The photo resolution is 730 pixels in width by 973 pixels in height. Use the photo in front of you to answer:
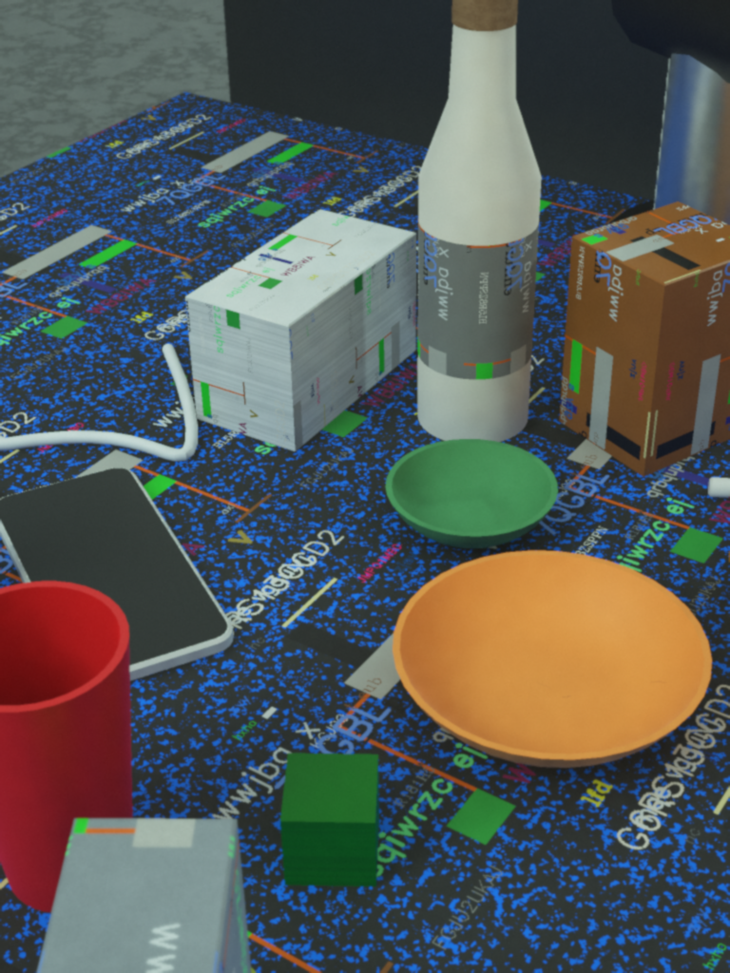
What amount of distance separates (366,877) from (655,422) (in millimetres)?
301

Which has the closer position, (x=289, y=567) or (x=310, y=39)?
(x=289, y=567)

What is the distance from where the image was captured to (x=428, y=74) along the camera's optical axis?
1174 mm

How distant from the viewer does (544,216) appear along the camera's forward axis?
101.4cm

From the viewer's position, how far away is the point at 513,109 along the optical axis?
69.5 cm

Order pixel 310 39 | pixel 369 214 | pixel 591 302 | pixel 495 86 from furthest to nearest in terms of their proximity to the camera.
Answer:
pixel 310 39, pixel 369 214, pixel 591 302, pixel 495 86

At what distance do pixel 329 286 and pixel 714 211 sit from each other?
0.790 feet

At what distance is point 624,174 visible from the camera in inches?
44.05

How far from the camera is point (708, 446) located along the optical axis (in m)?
0.768

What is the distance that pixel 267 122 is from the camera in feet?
3.837

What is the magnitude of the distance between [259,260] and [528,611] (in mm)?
262

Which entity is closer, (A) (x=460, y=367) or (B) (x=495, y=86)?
(B) (x=495, y=86)

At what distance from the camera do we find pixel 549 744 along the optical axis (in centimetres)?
58.8

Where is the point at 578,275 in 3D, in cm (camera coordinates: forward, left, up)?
(73.8, -10.7, 10.6)

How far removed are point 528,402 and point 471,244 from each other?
0.361 ft

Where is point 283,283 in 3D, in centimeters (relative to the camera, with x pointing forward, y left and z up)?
(76.9, 4.2, 10.6)

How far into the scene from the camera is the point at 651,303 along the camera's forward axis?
0.699m
